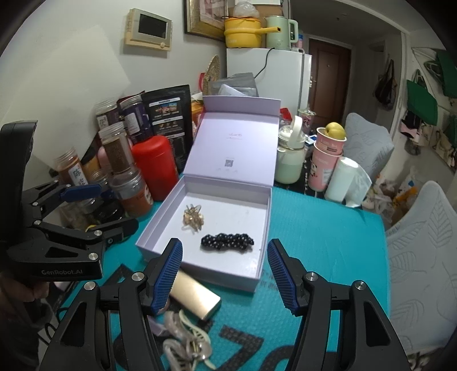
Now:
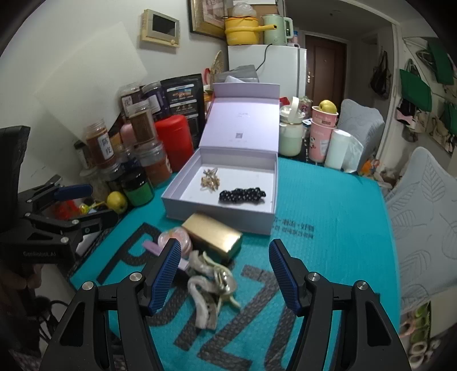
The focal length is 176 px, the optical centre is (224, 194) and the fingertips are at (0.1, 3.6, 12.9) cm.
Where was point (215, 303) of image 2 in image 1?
[190, 362]
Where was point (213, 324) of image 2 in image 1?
out of view
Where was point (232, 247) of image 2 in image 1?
[210, 310]
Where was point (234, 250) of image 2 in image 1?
[213, 311]
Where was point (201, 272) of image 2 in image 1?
[175, 337]
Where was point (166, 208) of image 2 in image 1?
[142, 253]
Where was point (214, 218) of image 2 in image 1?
[192, 276]
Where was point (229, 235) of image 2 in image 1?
[207, 297]
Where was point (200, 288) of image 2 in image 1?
[174, 352]
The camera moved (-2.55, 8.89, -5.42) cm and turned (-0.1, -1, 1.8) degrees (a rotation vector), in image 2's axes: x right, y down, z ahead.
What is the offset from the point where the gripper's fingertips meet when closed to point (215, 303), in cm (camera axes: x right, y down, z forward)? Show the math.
Same point in image 1: (190, 362)
Lens distortion: too large to triangulate
Depth ≈ 22.2 cm
Right of the camera ≈ -1.4 cm
Down from the camera ≈ 15.8 cm
From the fingertips = (right, down, depth) − fingertips = (-1.4, 15.8, 22.2) − (0.1, 3.6, 12.9) = (-1.5, 12.2, 9.3) cm
If I closed now, would that point be between the fingertips? no
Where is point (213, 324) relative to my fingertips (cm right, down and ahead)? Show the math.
Same point in image 1: out of view, so can't triangulate
Depth ≈ 18.9 cm
Right of the camera ≈ -1.6 cm
Down from the camera ≈ 17.5 cm
From the fingertips = (right, down, depth) − fingertips = (-1.6, 17.5, 18.9) − (0.1, 3.6, 12.9) = (-1.7, 13.9, 6.0) cm
If I closed now, would that point be between the fingertips? no
